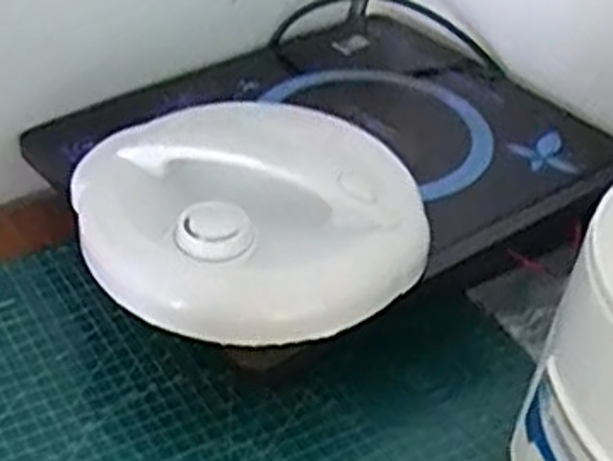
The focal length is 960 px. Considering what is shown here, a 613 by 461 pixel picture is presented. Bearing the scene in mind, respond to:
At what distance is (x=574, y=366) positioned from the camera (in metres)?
0.445

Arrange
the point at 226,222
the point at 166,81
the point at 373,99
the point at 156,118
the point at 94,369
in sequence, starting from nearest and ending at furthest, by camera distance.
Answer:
the point at 226,222 < the point at 94,369 < the point at 156,118 < the point at 166,81 < the point at 373,99

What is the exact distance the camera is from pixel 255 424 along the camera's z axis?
547mm

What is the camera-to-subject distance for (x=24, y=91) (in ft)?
1.964

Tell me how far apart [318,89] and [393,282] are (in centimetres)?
25.8

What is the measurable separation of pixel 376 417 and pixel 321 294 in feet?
0.310

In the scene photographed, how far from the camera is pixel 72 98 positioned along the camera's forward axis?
2.162 ft

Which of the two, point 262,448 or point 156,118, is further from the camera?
point 156,118

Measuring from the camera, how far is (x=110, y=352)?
583mm

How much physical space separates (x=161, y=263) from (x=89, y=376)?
9.6 centimetres

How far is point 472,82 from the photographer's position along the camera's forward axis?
75.1 cm

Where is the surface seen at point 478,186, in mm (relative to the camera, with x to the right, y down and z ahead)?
(112, -29, 632)

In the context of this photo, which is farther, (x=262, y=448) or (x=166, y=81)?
(x=166, y=81)

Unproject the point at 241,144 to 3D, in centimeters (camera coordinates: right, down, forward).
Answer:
(-4.0, -5.3, 58.8)

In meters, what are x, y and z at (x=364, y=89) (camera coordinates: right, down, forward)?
(0.048, -0.117, 0.800)

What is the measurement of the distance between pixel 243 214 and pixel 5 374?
172 millimetres

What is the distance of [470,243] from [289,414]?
150 millimetres

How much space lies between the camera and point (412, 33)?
2.834ft

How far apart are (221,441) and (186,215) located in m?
0.129

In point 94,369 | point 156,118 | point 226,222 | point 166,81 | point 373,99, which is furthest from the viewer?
point 373,99

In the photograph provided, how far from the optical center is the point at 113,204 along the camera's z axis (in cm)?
56.4

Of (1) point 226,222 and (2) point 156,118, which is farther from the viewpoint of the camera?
(2) point 156,118

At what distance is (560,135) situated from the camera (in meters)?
0.696
